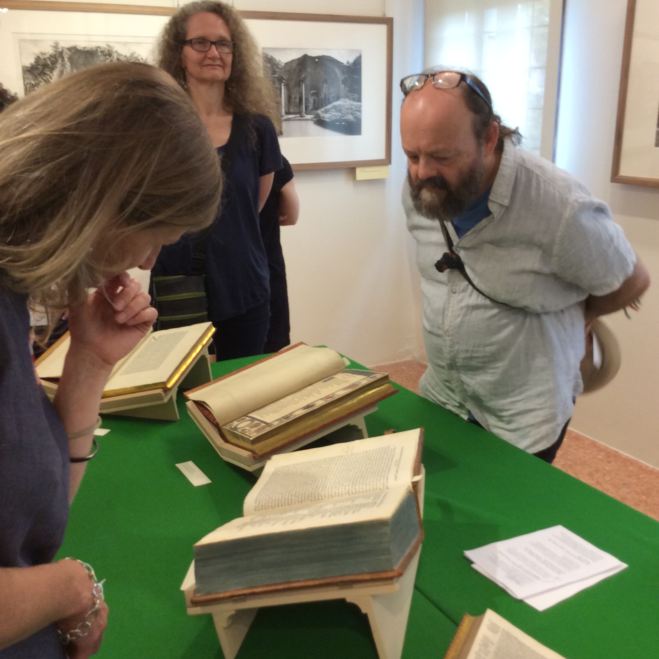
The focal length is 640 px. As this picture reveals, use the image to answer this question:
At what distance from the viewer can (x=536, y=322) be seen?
61.1 inches

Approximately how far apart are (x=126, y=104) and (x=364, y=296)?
332 centimetres

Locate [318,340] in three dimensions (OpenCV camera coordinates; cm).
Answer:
(-7, 7, 387)

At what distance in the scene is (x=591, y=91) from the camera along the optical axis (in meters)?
2.74

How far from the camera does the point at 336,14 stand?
3439 mm

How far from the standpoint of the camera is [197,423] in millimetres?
1354

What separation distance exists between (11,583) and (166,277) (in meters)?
1.53

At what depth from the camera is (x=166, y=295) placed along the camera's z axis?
2.07 meters

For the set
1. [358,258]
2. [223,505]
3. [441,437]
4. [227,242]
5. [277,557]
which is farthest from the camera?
[358,258]

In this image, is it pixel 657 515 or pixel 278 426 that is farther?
pixel 657 515

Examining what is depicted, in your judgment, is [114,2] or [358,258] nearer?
[114,2]

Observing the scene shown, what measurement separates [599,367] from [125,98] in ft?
4.92

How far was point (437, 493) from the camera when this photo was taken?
1121 mm

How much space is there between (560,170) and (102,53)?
7.65 ft

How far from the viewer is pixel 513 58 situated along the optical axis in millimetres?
3096

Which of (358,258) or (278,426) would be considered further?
(358,258)

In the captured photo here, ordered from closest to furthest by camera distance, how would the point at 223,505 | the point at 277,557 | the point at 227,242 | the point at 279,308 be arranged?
1. the point at 277,557
2. the point at 223,505
3. the point at 227,242
4. the point at 279,308

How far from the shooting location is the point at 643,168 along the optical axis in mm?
2545

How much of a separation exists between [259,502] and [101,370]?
11.8 inches

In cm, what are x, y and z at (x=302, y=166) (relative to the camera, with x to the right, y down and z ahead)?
(-15, -89, 350)

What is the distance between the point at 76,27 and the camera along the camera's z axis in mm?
2920

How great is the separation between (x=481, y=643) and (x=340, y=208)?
3169 mm

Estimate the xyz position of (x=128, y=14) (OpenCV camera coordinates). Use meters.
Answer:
(-0.94, -1.47, 3.00)
